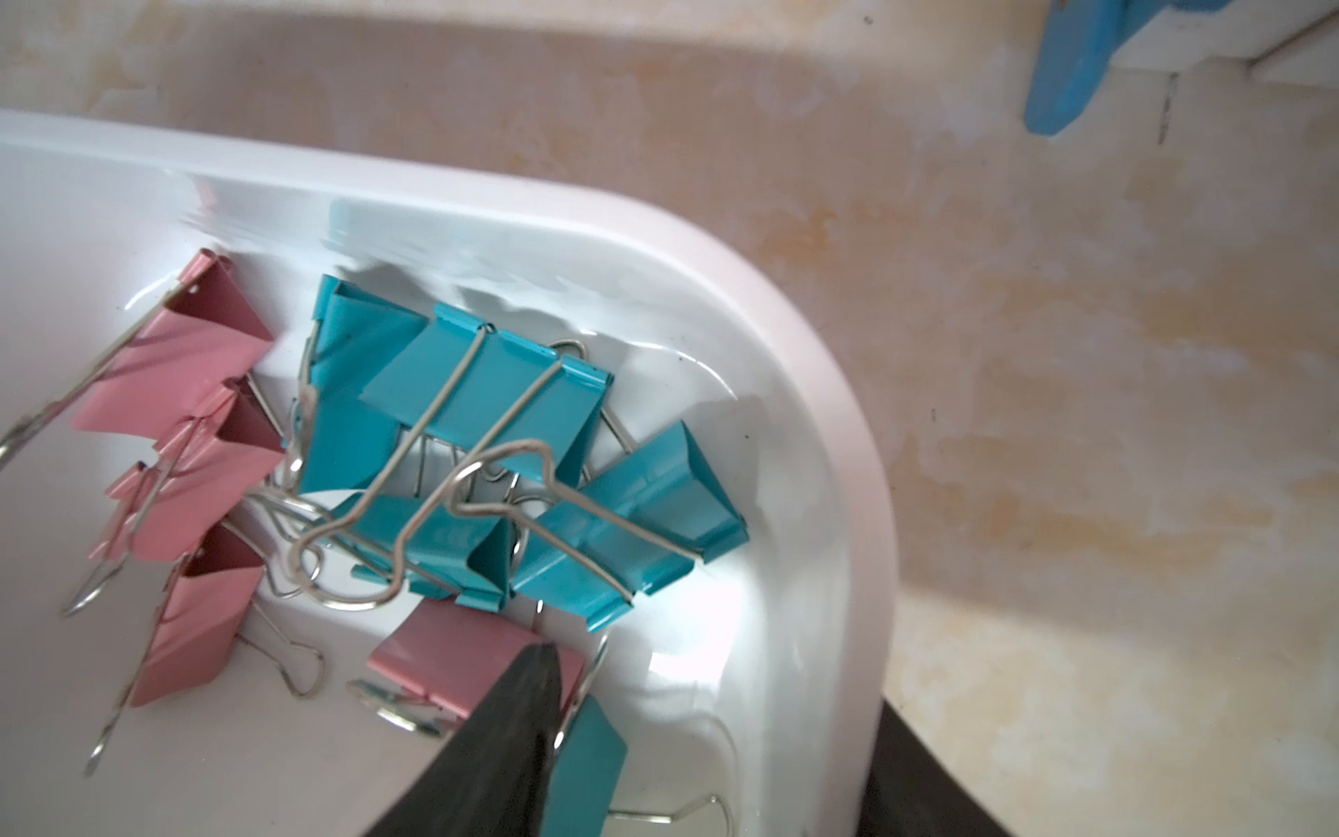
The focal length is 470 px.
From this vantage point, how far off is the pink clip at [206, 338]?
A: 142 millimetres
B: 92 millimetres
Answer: A
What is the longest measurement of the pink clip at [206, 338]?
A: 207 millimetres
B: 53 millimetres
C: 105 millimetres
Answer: B
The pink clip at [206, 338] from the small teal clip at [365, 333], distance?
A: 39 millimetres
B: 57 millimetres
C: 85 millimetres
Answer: B
